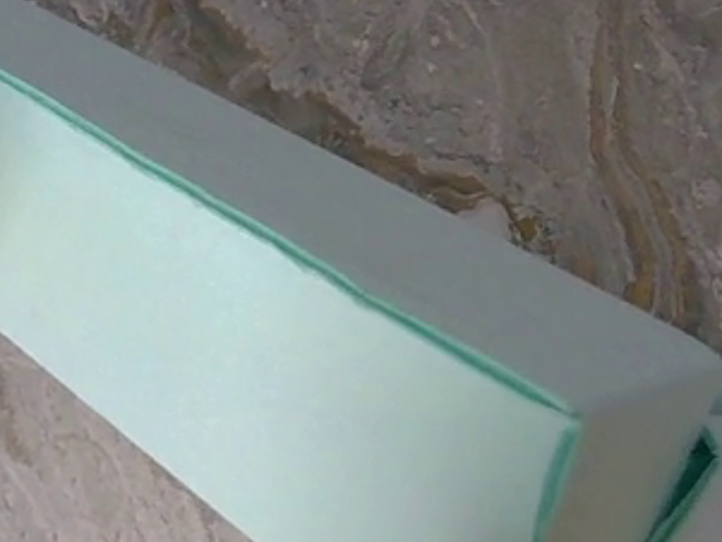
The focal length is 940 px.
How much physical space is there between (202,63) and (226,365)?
0.611ft

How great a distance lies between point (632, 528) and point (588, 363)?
0.065ft

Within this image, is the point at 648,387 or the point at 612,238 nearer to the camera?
the point at 648,387

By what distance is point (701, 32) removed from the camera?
0.676 ft

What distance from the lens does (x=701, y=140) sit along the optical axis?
0.202m

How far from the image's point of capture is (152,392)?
124 mm

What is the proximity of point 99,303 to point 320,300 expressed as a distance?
43 millimetres

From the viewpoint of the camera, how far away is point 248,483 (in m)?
0.113

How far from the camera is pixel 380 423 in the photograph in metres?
0.099

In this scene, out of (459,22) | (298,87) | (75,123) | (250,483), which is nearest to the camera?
(250,483)

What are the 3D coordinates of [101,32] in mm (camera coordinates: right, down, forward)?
(-82, -75, 309)

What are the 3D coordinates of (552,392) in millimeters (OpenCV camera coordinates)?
(18, 11, 85)

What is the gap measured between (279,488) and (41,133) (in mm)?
64

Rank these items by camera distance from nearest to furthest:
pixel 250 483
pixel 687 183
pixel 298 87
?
pixel 250 483, pixel 687 183, pixel 298 87

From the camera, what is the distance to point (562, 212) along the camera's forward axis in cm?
21.6

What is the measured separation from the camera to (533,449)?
0.086m

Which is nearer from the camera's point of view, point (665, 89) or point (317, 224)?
point (317, 224)

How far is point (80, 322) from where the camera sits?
135mm

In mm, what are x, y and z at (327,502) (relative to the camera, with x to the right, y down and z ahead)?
(-4, 26, 105)

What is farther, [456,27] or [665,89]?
[456,27]

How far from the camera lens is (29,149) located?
0.462 ft

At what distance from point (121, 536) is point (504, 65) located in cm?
16.9
